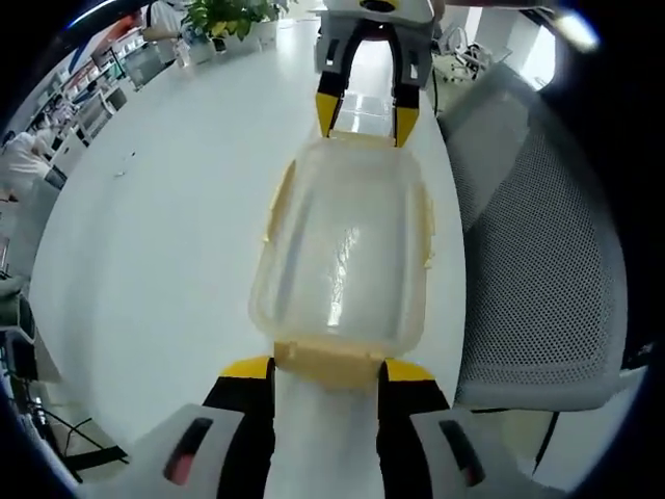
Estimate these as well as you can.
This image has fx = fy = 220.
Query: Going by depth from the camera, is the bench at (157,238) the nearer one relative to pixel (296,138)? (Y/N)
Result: Y.
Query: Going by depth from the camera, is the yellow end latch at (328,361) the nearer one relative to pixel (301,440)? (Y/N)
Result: Y.
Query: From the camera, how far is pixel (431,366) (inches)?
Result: Roughly 6.9 inches from the viewpoint.
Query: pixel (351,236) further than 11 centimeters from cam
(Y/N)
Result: Y.
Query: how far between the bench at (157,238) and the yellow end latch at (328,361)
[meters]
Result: Somewhere around 0.257 meters.
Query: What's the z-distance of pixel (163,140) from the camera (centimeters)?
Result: I'd say 29.3 centimeters.
